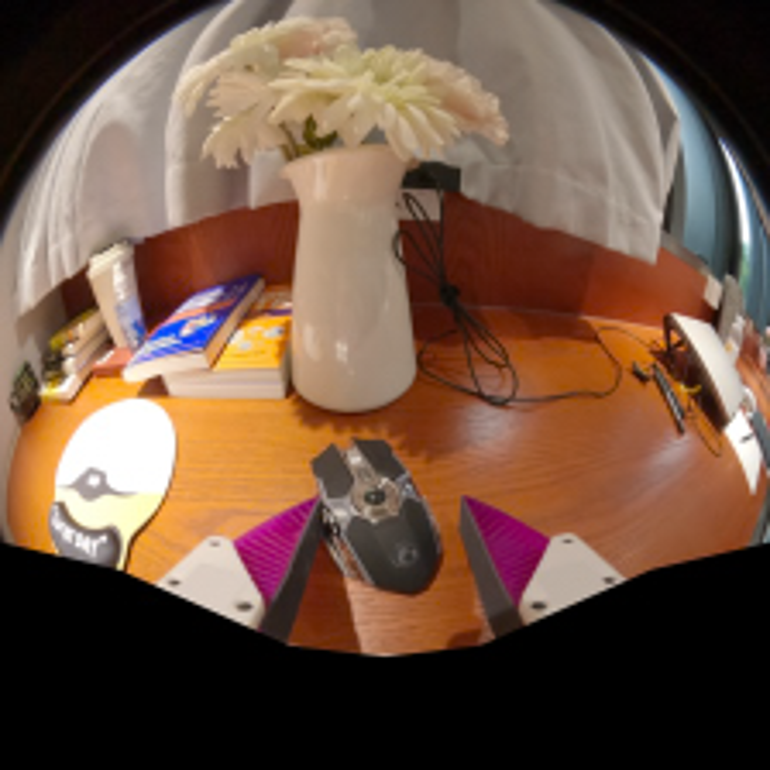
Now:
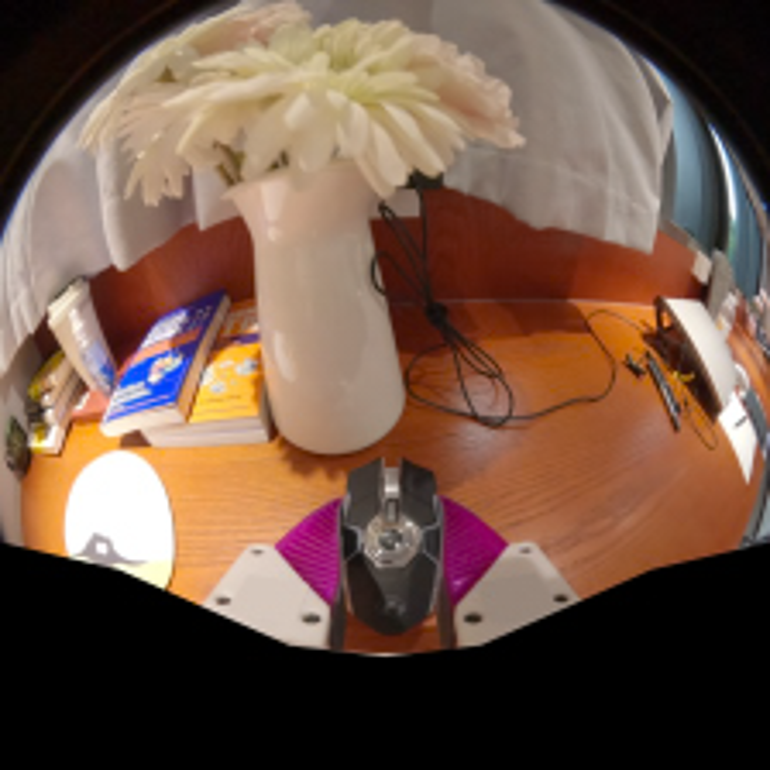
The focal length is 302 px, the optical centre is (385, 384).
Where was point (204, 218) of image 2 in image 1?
[256, 198]
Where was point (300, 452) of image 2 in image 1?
[312, 407]
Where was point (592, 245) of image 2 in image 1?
[603, 263]
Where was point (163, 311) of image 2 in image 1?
[199, 287]
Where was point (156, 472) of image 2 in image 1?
[169, 417]
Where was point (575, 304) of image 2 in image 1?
[587, 319]
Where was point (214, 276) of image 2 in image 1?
[253, 260]
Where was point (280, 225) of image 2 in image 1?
[324, 192]
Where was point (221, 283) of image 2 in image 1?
[258, 267]
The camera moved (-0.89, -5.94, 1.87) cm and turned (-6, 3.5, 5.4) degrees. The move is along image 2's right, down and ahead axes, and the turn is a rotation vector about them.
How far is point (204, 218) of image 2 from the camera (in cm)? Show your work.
In image 1: (256, 198)
Lens distortion: too large to triangulate
Depth ≈ 21.0 cm
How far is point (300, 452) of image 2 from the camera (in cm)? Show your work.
In image 1: (312, 407)
Lens distortion: small
With the camera's turn undone = (312, 407) rotated by (6, -3.5, -5.4) degrees = (294, 383)
Shift in y = 383 - 452 = -69 px
Pixels from centre = 383 - 384 = -1 px
Depth = (focal length · move down - pixels from centre · move ahead) / shift = (302 · (-5.94) - (-1) · 1.87) / (-69) = (-1793.88 - (-1.87)) / (-69) = -1792.01 / (-69) = 26.0 cm
